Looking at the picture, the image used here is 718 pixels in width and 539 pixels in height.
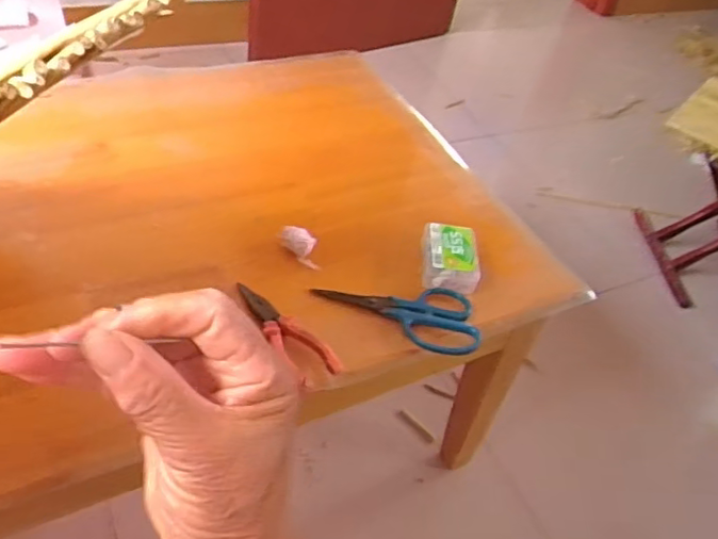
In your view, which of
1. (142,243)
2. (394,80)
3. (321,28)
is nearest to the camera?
(142,243)

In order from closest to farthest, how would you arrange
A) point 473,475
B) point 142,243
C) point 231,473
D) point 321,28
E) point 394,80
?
point 231,473
point 142,243
point 473,475
point 321,28
point 394,80

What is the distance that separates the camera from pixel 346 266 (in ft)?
2.41

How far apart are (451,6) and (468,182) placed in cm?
118.9

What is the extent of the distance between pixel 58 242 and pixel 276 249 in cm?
23.9

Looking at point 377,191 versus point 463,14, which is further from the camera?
point 463,14

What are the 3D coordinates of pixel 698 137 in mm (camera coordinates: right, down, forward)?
(712, -276, 1358)

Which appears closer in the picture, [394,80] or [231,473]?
[231,473]

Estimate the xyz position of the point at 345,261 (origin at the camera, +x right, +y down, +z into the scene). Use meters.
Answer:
(-0.015, -0.009, 0.740)

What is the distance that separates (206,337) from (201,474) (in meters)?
0.05

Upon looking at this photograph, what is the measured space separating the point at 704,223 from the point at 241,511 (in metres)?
1.56

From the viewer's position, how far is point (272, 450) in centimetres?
24.3

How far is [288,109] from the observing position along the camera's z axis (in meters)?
0.93

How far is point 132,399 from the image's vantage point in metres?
0.22

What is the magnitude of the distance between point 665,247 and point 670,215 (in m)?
0.09

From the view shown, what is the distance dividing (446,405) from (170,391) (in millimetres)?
811

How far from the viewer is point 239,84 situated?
3.084 feet

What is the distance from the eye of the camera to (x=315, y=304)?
67.9 cm

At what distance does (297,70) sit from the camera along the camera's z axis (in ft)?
3.25

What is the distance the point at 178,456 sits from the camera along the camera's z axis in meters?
0.23

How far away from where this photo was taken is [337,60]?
1033 mm

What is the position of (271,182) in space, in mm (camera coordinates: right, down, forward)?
(-112, -111, 826)

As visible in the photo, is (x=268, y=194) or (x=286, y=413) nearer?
(x=286, y=413)
